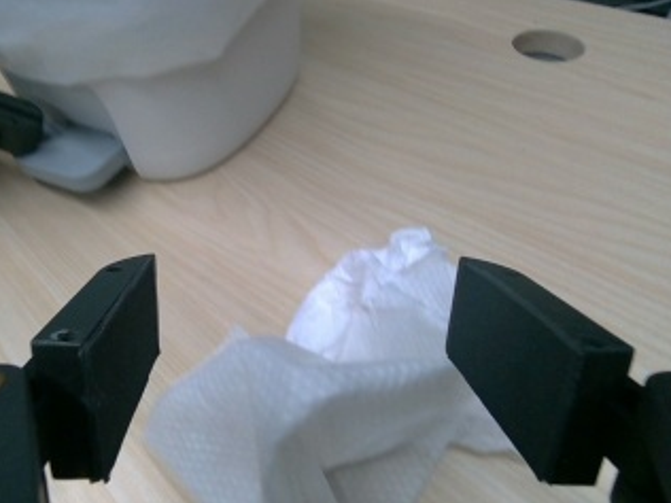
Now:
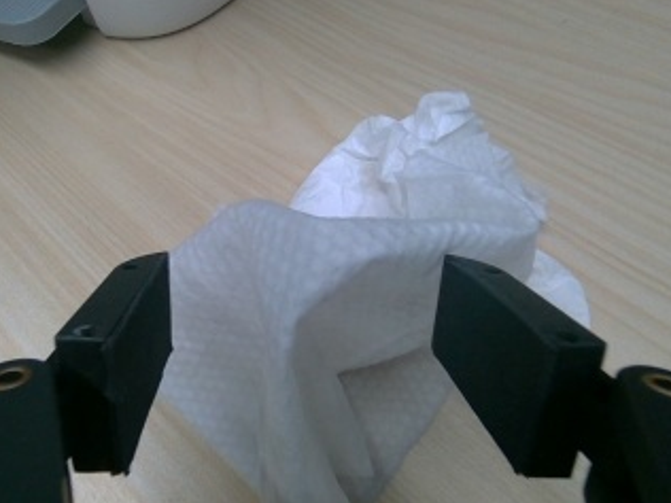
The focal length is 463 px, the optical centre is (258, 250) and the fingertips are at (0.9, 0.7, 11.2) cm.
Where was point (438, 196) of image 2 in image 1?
[400, 324]
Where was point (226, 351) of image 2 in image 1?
[236, 453]
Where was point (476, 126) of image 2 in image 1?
[440, 253]
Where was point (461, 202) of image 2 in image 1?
[416, 330]
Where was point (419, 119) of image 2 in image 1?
[392, 251]
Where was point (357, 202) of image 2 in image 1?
[345, 320]
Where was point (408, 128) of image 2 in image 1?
[382, 260]
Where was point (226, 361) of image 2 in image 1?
[236, 462]
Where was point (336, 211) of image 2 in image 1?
[328, 330]
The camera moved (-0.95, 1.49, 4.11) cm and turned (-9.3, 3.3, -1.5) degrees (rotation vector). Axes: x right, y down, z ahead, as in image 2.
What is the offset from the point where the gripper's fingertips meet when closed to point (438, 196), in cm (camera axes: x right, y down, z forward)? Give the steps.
Match in image 1: (400, 324)
Lens distortion: small
Corrected for the turn = (400, 324) rotated by (9.3, -3.3, 1.5) degrees = (369, 251)
Shift in x = 369 - 438 = -69 px
Pixels from centre = 369 - 258 = 111 px
Depth = (focal length * move right - pixels from centre * move ahead) / shift = (463 * (-0.95) - 111 * 4.11) / (-69) = (-439.85 - 456.21) / (-69) = -896.06 / (-69) = 13.0 cm
Right of the camera = (x - centre x) * depth / focal length = (438 - 258) * 13.0 / 463 = 5.1 cm
Down from the camera = (y - centre y) * depth / focal length = (196 - 250) * 13.0 / 463 = -1.5 cm
Offset = (right, down, depth) - fingertips = (5.1, -1.5, 13.0) - (0.9, 0.7, 11.2) = (4.2, -2.2, 1.8) cm
Would the fingertips close on that exact spot? no
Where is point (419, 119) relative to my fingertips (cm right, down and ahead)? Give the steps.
Match in image 1: (392, 251)
Lens distortion: small
Corrected for the turn = (392, 251) rotated by (9.3, -3.3, 1.5) degrees = (366, 179)
Shift in y = 179 - 119 = 60 px
Pixels from centre = 179 - 250 = -71 px
Depth = (focal length * move down - pixels from centre * move ahead) / shift = (463 * 1.49 - (-71) * 4.11) / 60 = (689.87 - (-291.81)) / 60 = 981.68 / 60 = 16.4 cm
Right of the camera = (x - centre x) * depth / focal length = (419 - 258) * 16.4 / 463 = 5.7 cm
Down from the camera = (y - centre y) * depth / focal length = (119 - 250) * 16.4 / 463 = -4.6 cm
Offset = (right, down, depth) - fingertips = (5.7, -4.6, 16.4) - (0.9, 0.7, 11.2) = (4.8, -5.3, 5.2) cm
Would the fingertips close on that exact spot? no
